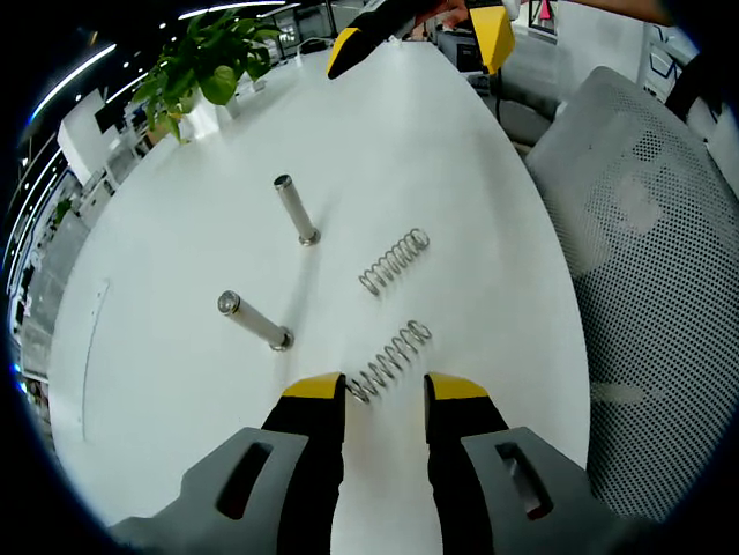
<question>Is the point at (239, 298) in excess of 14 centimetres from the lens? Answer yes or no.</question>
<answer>No.</answer>
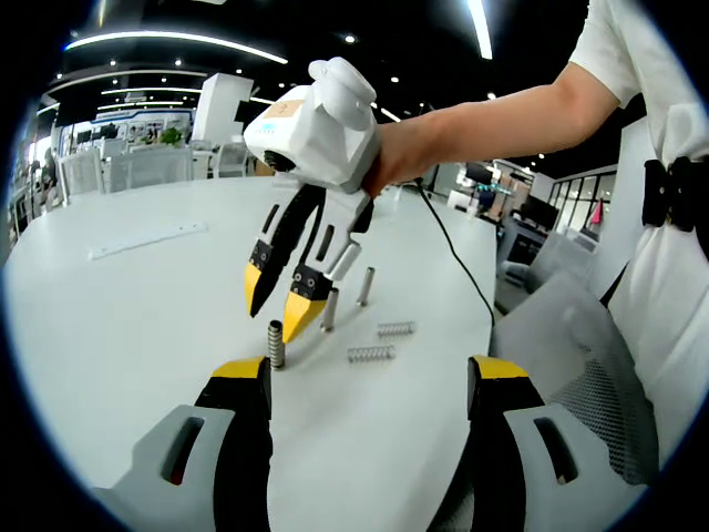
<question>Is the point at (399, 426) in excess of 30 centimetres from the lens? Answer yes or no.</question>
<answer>No.</answer>
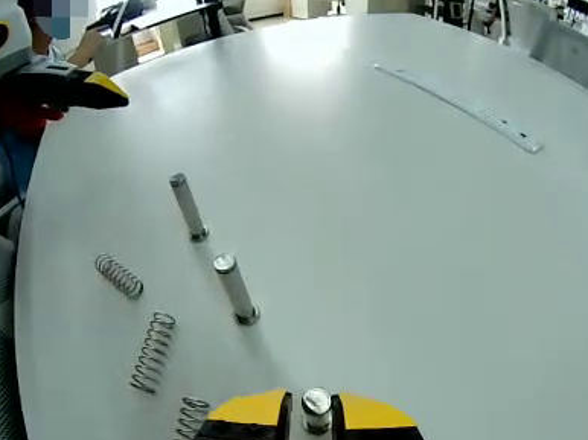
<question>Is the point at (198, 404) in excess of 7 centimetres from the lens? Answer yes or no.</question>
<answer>Yes.</answer>
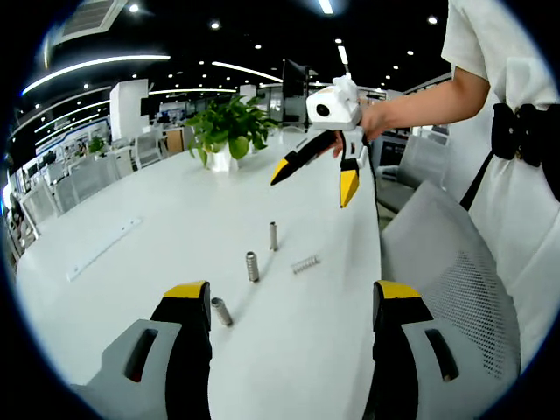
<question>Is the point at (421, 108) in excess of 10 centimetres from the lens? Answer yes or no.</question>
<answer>Yes.</answer>
